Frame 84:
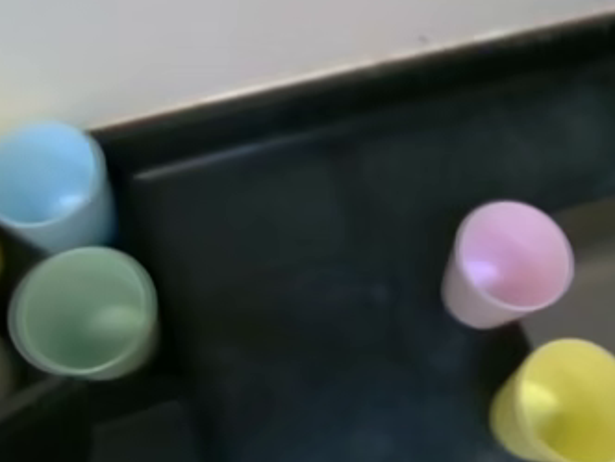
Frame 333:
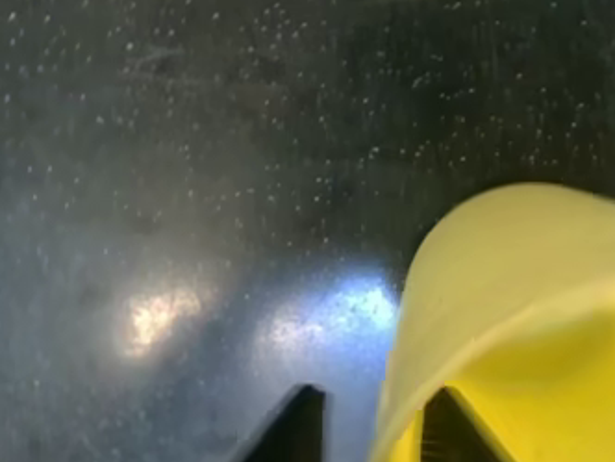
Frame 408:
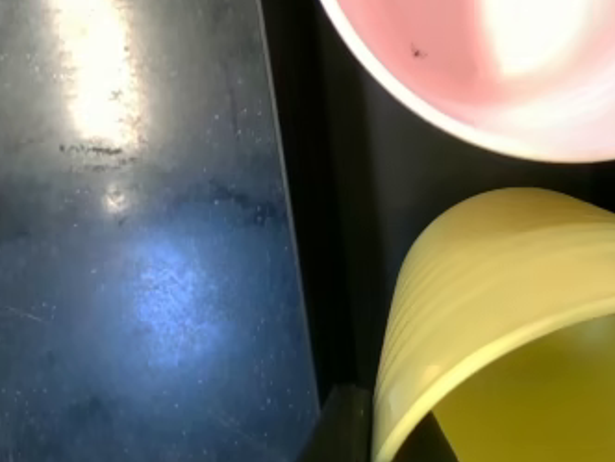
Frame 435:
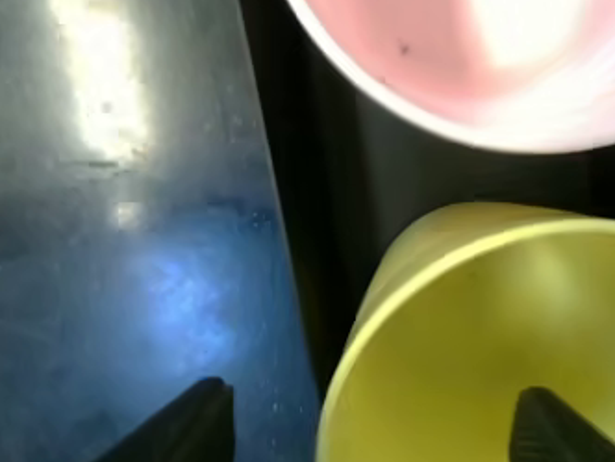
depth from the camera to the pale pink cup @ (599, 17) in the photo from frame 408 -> 13.8 centimetres
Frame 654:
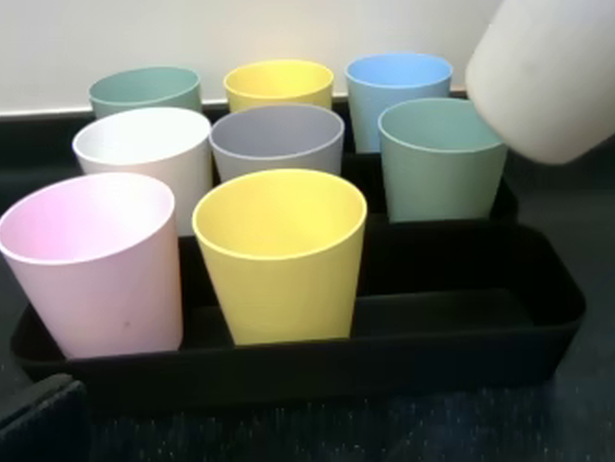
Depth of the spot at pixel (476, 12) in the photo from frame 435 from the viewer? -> 15.8 centimetres
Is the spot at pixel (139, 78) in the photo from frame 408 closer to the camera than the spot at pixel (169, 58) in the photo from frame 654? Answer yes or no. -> Yes
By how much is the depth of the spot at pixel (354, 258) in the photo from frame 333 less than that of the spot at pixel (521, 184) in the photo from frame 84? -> 34.2 centimetres
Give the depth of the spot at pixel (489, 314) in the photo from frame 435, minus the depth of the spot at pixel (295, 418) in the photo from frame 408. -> -2.7 centimetres
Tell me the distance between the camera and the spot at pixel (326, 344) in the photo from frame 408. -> 17.4 centimetres
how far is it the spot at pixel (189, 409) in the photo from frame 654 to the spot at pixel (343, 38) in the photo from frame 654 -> 31.8 centimetres
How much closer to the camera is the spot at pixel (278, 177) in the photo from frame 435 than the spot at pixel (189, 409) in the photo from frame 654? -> 11.0 centimetres
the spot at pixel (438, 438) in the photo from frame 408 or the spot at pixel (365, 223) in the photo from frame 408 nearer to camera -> The spot at pixel (438, 438) in the photo from frame 408
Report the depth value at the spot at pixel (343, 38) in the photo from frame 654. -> 47.9 centimetres
